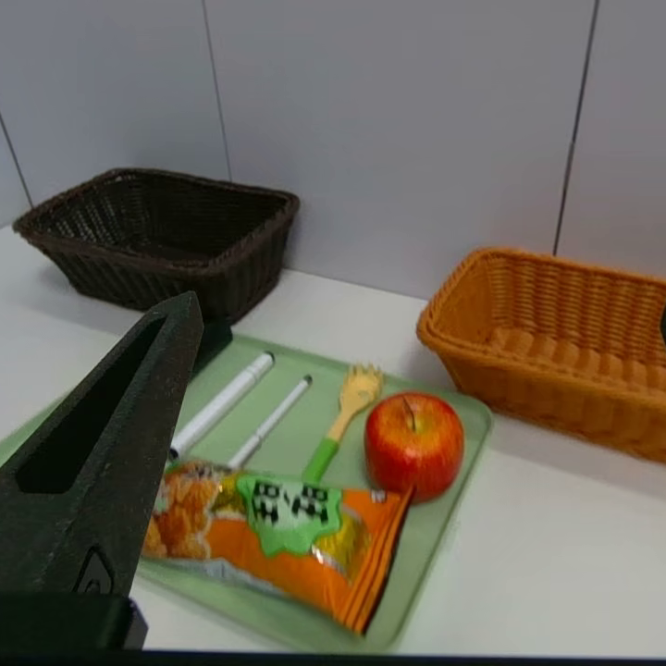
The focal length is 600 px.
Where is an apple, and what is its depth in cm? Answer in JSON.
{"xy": [412, 426], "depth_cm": 44.1}
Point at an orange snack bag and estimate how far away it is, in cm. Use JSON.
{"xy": [288, 535], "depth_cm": 36.5}
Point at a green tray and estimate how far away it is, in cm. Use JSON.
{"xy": [280, 618], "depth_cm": 38.8}
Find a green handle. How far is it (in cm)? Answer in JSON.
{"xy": [325, 451], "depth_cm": 51.0}
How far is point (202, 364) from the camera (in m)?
0.607
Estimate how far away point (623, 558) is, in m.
0.429
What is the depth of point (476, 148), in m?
0.588
